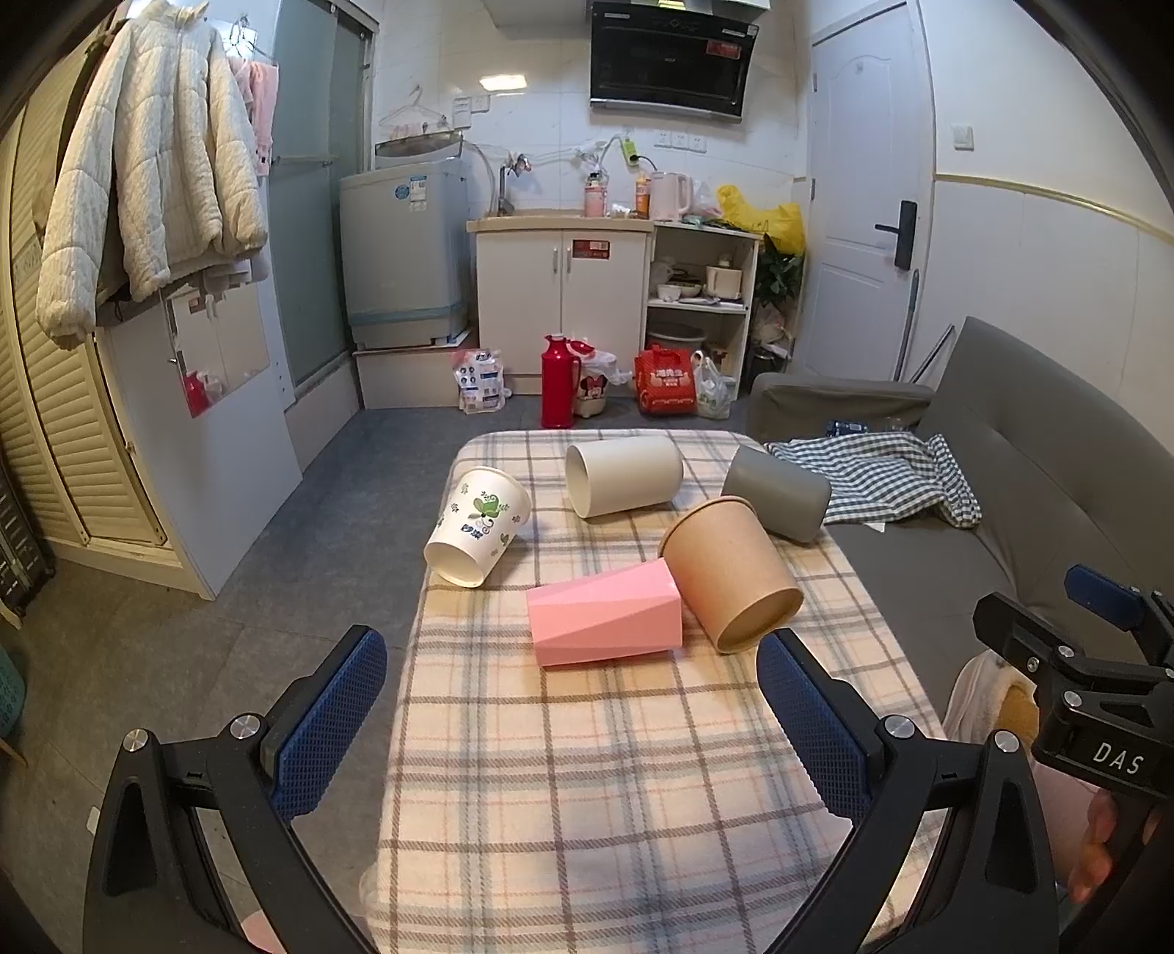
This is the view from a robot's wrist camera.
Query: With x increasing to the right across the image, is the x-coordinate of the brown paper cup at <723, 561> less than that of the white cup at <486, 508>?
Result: no
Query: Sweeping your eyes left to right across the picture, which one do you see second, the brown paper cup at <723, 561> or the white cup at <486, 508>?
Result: the brown paper cup
